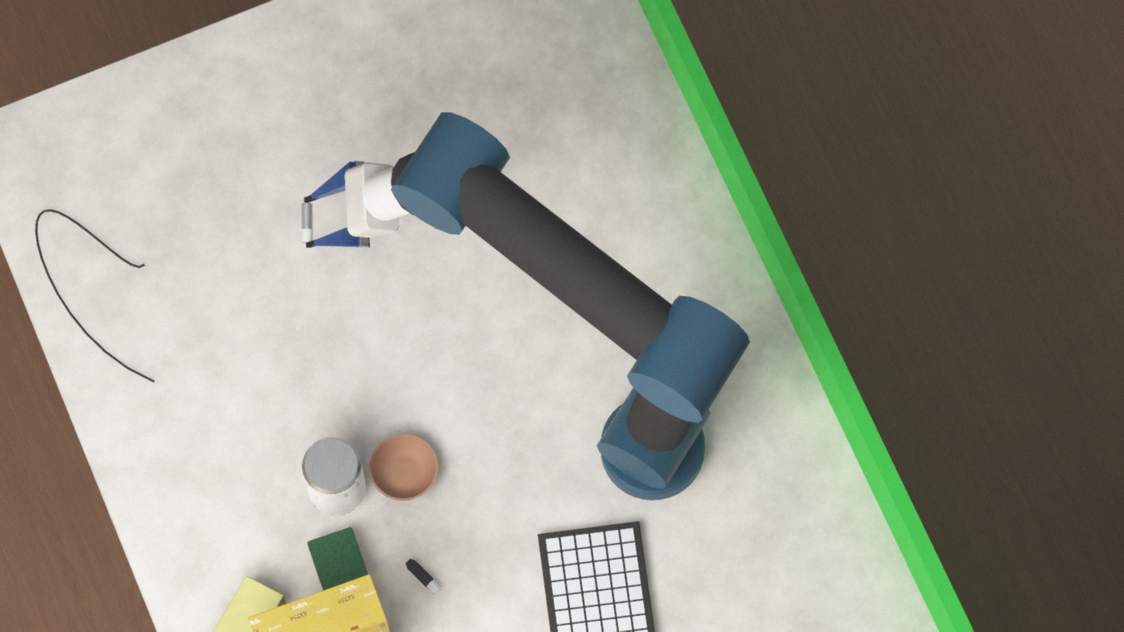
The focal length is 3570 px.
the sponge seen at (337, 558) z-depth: 14.7 ft
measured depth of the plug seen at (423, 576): 14.8 ft
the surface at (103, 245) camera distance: 15.3 ft
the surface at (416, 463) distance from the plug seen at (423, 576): 0.5 ft
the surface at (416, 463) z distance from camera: 15.0 ft
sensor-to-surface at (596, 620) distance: 14.7 ft
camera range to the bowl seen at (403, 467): 15.0 ft
